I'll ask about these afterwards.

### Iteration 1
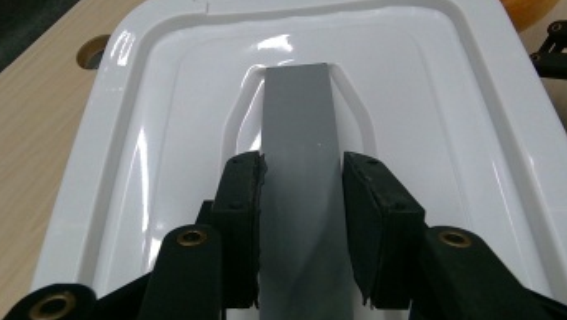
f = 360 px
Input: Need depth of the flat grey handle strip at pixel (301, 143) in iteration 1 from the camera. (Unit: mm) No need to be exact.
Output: 105

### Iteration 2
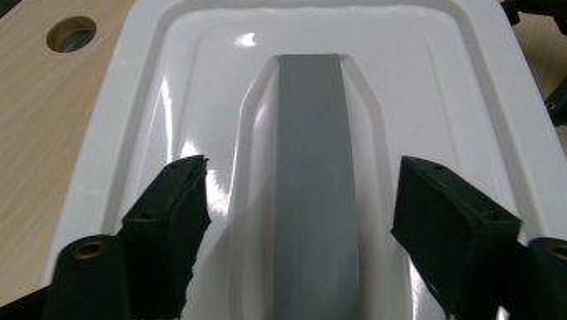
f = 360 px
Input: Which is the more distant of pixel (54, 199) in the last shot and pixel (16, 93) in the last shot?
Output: pixel (16, 93) in the last shot
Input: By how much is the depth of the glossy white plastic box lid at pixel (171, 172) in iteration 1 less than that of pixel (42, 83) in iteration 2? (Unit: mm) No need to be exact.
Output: 193
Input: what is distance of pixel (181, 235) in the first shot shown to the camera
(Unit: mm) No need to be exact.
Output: 68
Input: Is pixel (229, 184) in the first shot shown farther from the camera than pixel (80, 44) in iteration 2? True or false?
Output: False
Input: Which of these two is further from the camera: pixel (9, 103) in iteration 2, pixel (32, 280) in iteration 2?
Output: pixel (9, 103) in iteration 2
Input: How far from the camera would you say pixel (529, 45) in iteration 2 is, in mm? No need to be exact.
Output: 325
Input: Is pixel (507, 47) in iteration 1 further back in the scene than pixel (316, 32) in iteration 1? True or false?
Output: False
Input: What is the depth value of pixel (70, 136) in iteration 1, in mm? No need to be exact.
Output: 313
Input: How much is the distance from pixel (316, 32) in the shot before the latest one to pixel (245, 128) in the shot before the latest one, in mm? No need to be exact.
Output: 57
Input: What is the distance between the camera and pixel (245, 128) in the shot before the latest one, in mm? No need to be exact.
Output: 131
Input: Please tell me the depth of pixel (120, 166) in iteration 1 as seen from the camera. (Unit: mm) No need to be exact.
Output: 126
